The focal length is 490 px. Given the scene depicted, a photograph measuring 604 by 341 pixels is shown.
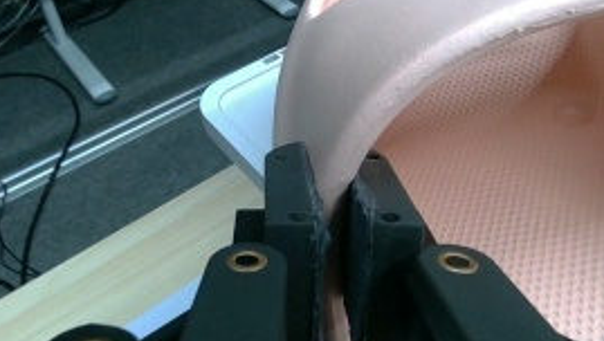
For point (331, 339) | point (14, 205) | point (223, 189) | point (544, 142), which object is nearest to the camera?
point (331, 339)

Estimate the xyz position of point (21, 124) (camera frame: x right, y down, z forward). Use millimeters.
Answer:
(-828, -136, 1382)

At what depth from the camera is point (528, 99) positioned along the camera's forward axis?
8.03 inches

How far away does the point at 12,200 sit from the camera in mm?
1213

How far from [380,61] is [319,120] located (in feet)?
0.07

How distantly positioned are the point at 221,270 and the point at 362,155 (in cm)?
3.7

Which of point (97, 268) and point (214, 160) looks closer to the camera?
point (97, 268)

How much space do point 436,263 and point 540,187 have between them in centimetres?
14.0

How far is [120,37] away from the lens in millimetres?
1652

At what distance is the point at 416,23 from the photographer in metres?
0.09

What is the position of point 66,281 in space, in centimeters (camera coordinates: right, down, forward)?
(-19.3, 9.1, 39.0)

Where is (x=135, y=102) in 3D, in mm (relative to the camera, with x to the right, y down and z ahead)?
(-507, -209, 1449)

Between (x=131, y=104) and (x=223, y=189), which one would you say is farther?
(x=131, y=104)

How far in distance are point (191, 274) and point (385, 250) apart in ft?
1.13

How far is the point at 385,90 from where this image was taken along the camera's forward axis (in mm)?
89

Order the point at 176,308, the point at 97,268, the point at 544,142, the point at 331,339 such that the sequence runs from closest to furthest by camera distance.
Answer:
the point at 331,339 → the point at 544,142 → the point at 176,308 → the point at 97,268

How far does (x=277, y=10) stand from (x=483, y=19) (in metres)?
1.77

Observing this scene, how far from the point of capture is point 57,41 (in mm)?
1557

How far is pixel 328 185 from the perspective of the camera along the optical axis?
0.311 ft

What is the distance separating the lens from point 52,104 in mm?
1438

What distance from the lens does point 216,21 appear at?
5.649 ft

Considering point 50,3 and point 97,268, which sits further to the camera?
point 50,3

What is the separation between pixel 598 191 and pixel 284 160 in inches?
5.64
